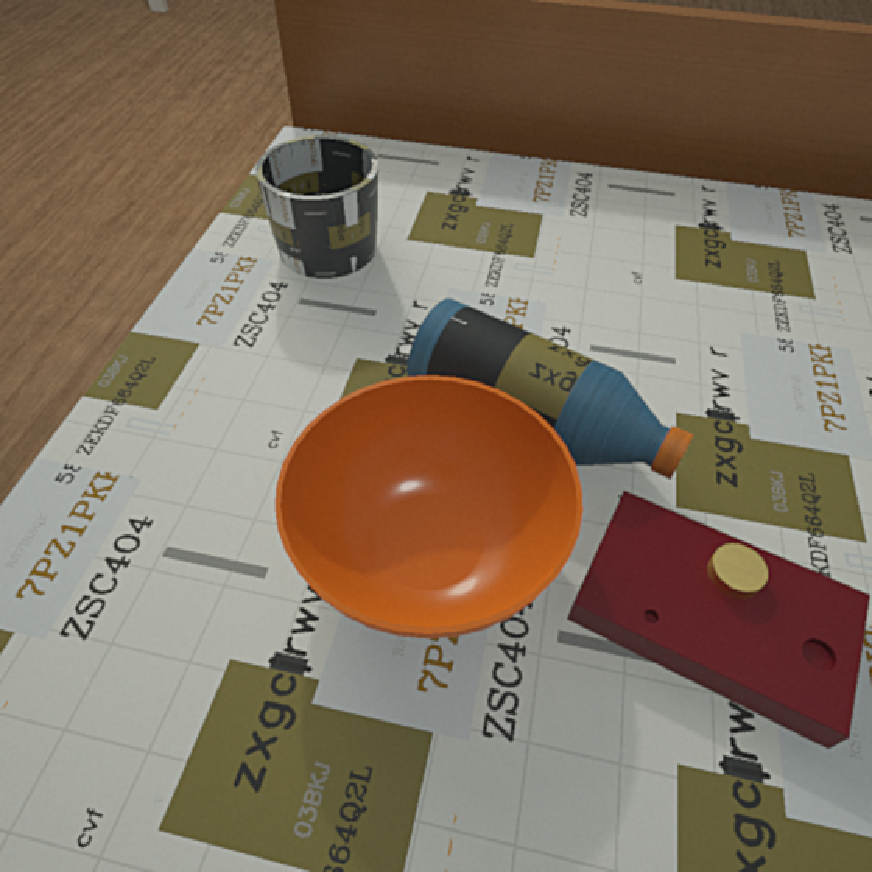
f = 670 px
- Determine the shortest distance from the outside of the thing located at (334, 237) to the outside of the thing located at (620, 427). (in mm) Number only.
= 119
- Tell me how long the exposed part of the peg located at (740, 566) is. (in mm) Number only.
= 9
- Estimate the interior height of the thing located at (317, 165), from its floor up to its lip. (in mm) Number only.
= 68
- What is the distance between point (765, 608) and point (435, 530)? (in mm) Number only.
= 183
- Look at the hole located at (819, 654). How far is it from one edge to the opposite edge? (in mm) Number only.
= 17
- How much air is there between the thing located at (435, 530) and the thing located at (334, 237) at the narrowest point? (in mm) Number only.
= 175
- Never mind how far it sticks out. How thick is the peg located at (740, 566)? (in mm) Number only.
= 28
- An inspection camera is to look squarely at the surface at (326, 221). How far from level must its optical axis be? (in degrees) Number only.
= 3
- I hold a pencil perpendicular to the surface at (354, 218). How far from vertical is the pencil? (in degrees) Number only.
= 87
